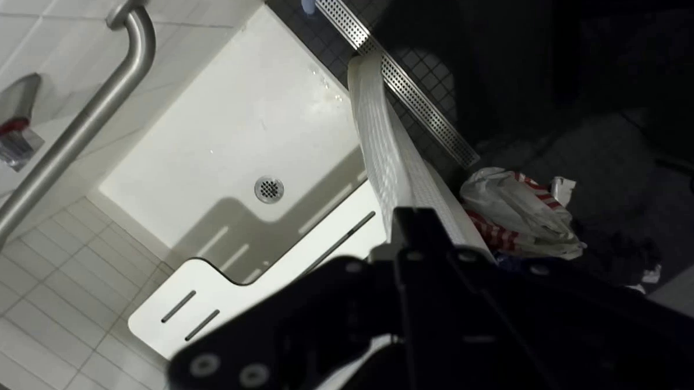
What is the distance between the camera and the spot at pixel (429, 34)?
=> 1.51 m.
What is the distance between the camera and the spot at pixel (30, 272)?
=> 1.28 m.
What is the distance between the camera and the spot at pixel (243, 178)?
=> 1.70 m.
